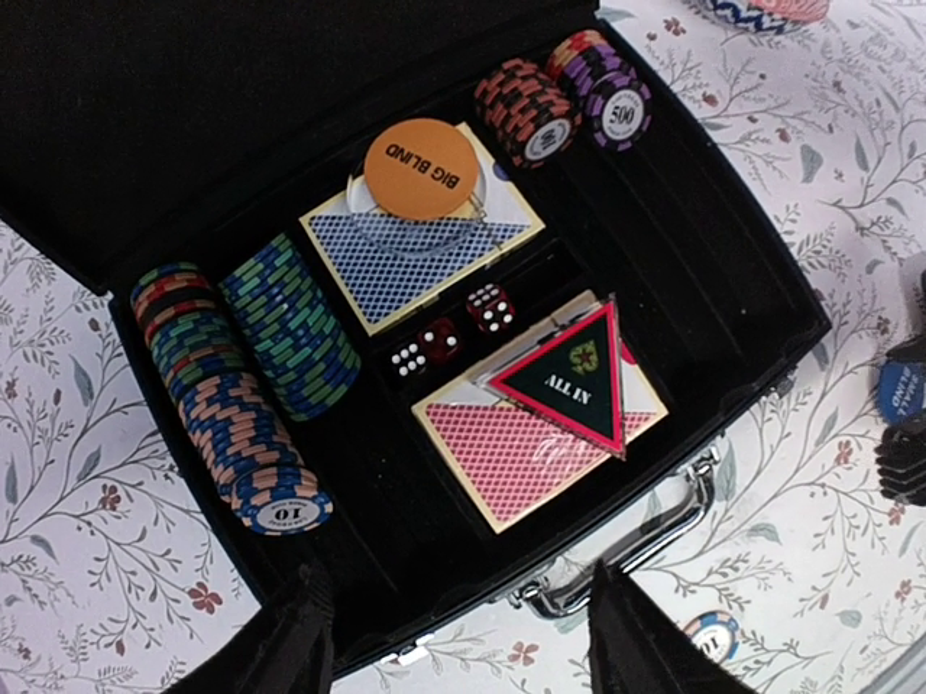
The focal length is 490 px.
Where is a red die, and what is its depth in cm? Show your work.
Location: (489, 307)
Edge pixels: (479, 289), (503, 328)
Size in pixels = √((503 - 479)² + (328 - 289)²) = 46 px
Physical size ≈ 2.0 cm
Depth = focal length × physical size / size in pixels = 490 × 2.0 / 46 = 21.3 cm
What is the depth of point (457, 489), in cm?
19.5
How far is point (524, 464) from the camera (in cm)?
19.6
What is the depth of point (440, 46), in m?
0.207
